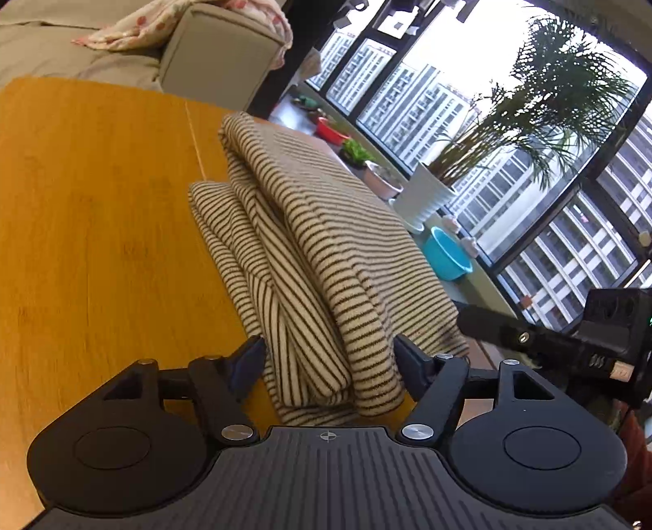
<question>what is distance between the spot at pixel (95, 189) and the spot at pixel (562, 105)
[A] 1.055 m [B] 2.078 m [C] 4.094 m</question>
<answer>B</answer>
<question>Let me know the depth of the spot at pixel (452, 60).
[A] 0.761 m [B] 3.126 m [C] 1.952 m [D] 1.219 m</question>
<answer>C</answer>
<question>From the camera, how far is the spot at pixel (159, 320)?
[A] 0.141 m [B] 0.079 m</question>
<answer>A</answer>
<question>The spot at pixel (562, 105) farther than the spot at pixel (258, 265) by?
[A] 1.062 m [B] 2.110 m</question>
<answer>A</answer>
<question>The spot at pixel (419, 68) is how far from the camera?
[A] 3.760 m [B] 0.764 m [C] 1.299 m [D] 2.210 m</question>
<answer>D</answer>
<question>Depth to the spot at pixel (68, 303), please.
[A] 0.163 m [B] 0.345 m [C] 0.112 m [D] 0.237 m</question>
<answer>C</answer>
